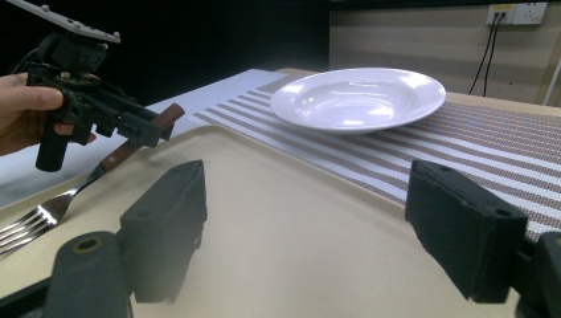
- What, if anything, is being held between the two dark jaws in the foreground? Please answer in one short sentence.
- Nothing is being held between the two dark jaws in the foreground.
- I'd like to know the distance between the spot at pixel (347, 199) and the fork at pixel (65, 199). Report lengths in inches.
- about 11 inches
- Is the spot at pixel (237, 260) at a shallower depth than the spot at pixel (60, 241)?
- yes
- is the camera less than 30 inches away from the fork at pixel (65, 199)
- yes
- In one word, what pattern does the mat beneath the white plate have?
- Striped
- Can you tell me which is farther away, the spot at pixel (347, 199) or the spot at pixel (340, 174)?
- the spot at pixel (340, 174)
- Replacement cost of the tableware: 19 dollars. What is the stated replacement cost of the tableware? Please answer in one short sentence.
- The stated replacement cost of the tableware is 19 dollars.
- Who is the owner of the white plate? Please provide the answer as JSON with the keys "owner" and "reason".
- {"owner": null, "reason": "The owner of the plate cannot be determined from the photo."}
